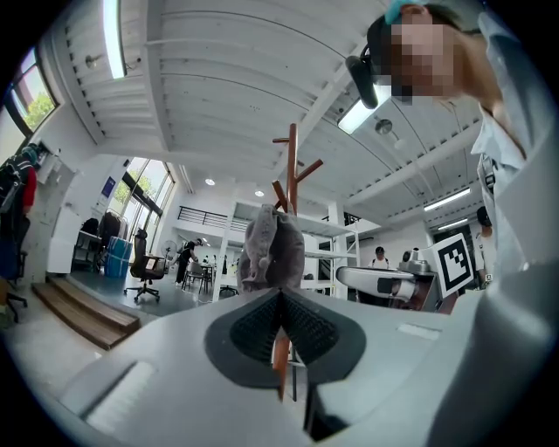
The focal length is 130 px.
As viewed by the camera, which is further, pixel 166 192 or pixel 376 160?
pixel 166 192

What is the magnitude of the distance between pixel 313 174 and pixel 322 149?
1.942 feet

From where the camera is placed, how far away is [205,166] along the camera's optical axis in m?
2.017

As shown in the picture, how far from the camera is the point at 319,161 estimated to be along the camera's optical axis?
340 millimetres

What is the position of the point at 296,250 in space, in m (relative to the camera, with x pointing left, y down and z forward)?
(-0.025, 0.040, 0.188)

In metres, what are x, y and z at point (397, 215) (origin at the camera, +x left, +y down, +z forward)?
(-3.719, -0.241, 3.333)

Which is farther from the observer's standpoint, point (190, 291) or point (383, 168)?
point (190, 291)

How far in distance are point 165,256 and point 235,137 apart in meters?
5.410

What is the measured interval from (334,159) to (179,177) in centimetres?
585.0

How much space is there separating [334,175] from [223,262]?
7.641 feet

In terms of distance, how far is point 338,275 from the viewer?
183mm

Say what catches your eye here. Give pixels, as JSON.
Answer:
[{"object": "cap", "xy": [270, 250]}]

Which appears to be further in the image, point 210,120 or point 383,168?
point 383,168

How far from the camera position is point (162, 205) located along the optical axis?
14.122 ft

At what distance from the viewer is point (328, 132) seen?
1.511 meters

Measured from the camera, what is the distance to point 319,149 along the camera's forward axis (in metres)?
1.813

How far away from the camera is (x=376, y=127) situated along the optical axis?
1.009m

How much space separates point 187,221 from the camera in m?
5.738
